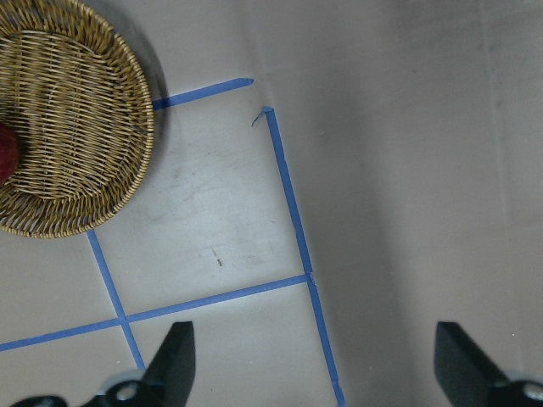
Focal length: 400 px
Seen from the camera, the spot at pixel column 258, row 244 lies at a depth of 18 inches.
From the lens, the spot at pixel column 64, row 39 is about 16 inches away.
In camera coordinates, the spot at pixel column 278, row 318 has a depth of 19 inches.
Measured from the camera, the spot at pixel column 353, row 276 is 18 inches away.
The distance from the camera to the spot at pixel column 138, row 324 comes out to 19 inches.
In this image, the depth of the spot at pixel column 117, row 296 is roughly 19 inches.
